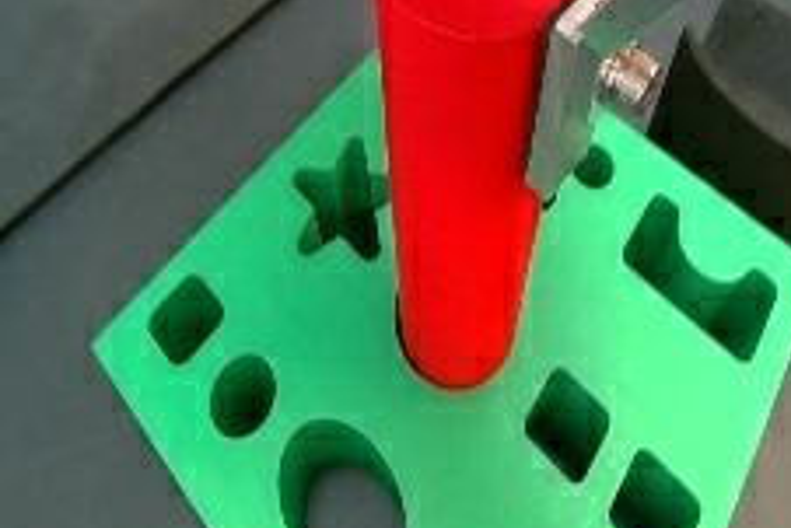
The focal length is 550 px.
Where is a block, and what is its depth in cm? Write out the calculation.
Pixel: (593, 484)
Opposite edges: (161, 270), (741, 485)
Size in pixels = √((741 - 161)² + (485 - 270)²) = 619 px
Actual size ≈ 24.9 cm
Depth = focal length · actual size / size in pixels = 550 · 24.9 / 619 = 22.1 cm
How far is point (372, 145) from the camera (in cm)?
27.6
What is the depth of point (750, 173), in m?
0.288
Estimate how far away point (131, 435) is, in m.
0.262
